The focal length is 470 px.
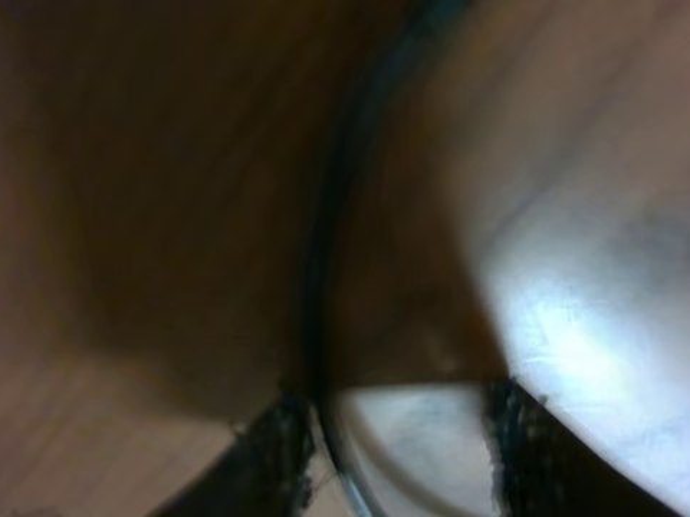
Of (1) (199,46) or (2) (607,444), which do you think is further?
(2) (607,444)

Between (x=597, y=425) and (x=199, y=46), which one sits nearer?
(x=199, y=46)

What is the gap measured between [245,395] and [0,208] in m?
0.06

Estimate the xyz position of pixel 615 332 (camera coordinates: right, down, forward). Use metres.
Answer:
(0.054, 0.015, 0.088)

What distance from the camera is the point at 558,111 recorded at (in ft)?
0.24

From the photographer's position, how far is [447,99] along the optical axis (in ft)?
0.25

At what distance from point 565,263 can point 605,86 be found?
31mm

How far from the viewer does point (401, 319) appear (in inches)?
3.54

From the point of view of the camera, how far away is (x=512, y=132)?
0.08 m

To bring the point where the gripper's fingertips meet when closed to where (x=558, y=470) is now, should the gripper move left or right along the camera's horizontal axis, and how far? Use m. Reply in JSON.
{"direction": "right", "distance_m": 0.020}

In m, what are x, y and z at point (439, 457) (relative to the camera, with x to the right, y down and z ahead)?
(0.021, 0.044, 0.101)

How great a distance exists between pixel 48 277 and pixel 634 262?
11.0 centimetres

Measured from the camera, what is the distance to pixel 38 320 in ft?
0.31

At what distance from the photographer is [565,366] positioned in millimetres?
92

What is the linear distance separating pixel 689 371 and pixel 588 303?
2.9 centimetres

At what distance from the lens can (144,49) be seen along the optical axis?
7.6 centimetres

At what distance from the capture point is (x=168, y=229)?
0.09 meters

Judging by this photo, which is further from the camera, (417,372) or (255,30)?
(417,372)

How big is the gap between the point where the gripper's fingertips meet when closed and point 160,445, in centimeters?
4.9

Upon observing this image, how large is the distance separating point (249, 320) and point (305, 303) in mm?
12

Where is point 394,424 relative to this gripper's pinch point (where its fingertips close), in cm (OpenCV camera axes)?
(0.3, 0.1, 0.4)

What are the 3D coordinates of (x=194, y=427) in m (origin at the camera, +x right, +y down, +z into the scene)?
(-0.031, 0.036, 0.101)

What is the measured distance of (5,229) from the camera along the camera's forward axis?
0.289 feet

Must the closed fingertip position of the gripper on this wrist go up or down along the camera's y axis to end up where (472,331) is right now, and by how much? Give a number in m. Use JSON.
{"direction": "up", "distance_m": 0.020}

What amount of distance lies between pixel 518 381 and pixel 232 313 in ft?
0.19
